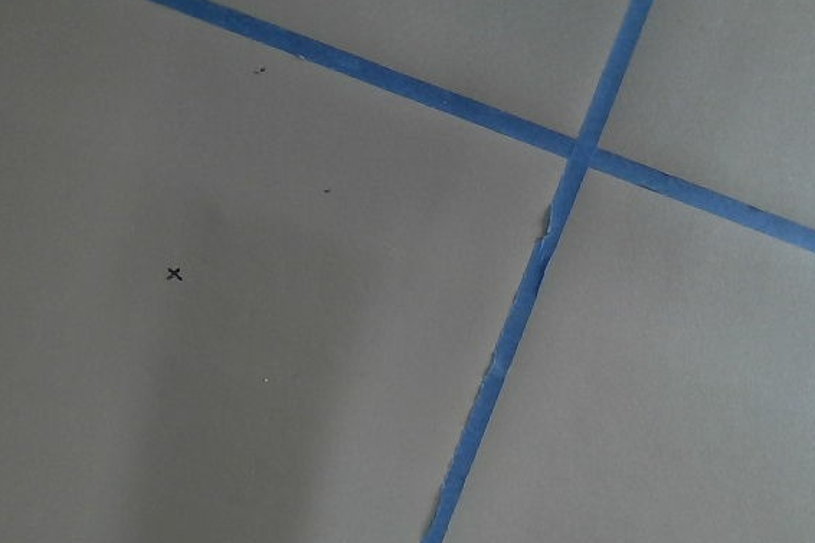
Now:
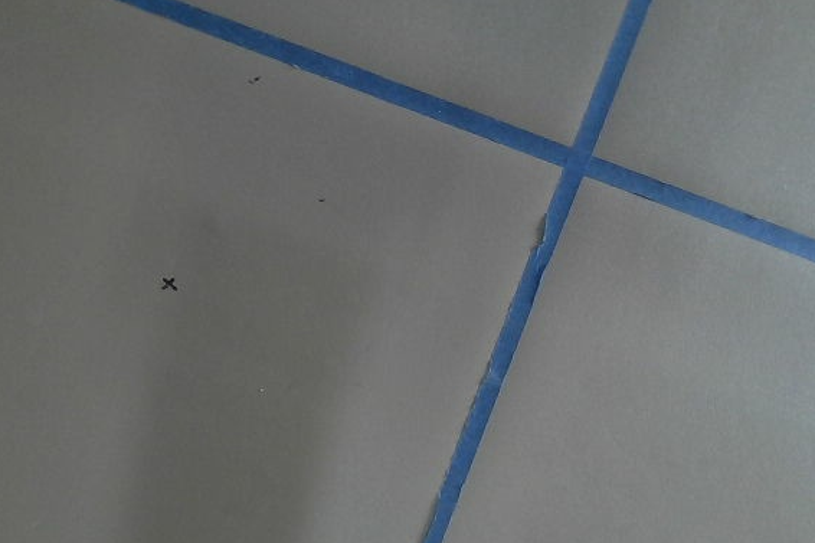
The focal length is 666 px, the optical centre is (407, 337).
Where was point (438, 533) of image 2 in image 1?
[442, 524]
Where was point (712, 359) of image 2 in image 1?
[715, 350]
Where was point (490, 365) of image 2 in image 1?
[494, 356]
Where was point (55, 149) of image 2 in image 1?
[60, 139]
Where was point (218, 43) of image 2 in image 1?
[223, 34]
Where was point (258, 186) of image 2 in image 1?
[263, 177]
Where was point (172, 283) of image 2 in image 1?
[177, 273]
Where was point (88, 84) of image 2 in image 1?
[93, 74]
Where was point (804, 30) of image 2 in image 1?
[808, 23]
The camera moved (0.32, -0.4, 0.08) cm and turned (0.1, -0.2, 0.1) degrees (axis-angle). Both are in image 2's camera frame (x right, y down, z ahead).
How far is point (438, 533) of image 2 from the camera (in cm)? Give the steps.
Match in image 1: (442, 524)
Lens distortion: small
Without the rotation = (442, 524) rotated by (-0.1, 0.2, -0.1) degrees = (445, 525)
Disparity in y = 525 − 533 = -8 px, too small to triangulate
Depth by eye ≈ 34.1 cm
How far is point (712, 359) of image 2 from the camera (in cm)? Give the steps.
Match in image 1: (715, 350)
Lens distortion: small
Without the rotation = (715, 350) rotated by (-0.1, 0.2, -0.1) degrees = (718, 351)
Disparity in y = 351 − 359 = -8 px, too small to triangulate
Depth by eye ≈ 33.5 cm
